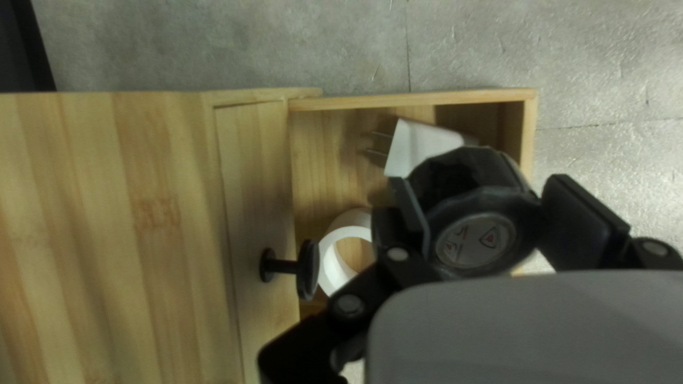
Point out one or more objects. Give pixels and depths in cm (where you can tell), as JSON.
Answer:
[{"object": "black knob", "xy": [308, 269], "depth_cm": 18.0}, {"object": "drawer", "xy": [528, 132], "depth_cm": 19.8}, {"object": "white two-pronged plug", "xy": [419, 145], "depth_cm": 26.1}, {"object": "white ring", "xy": [331, 266]}]

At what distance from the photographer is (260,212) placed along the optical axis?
182 millimetres

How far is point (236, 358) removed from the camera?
0.540ft

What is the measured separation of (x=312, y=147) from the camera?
0.909ft

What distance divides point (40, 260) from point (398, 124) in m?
0.206

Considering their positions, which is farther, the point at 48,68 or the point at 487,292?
the point at 48,68

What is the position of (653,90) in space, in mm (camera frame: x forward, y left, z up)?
(239, -197, 65)

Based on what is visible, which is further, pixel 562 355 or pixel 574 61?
pixel 574 61

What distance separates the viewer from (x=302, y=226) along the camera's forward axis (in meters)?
0.297

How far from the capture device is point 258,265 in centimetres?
18.2

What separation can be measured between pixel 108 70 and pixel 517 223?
0.338 metres

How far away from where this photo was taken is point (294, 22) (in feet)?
0.913

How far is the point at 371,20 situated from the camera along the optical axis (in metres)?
0.266

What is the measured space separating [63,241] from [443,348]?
6.47 inches

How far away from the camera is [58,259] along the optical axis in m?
0.165

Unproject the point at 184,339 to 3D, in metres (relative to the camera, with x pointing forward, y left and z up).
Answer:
(0.165, 0.067, -0.062)

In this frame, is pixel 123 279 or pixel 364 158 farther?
pixel 364 158
